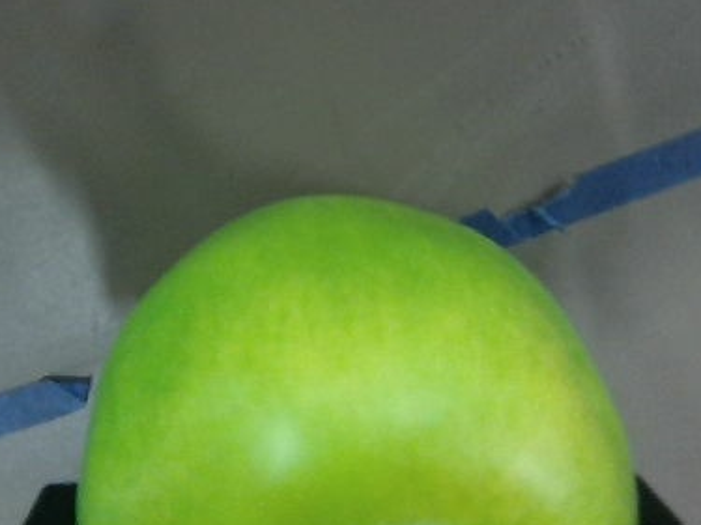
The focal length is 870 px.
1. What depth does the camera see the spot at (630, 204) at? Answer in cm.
~16.6 cm.
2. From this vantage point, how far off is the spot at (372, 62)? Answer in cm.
~14.4 cm.
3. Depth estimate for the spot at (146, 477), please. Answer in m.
~0.122 m.
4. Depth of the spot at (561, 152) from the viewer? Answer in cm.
~15.8 cm.
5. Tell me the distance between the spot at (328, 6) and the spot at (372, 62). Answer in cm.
~1.2 cm.
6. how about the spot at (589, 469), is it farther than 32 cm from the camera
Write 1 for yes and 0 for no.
0
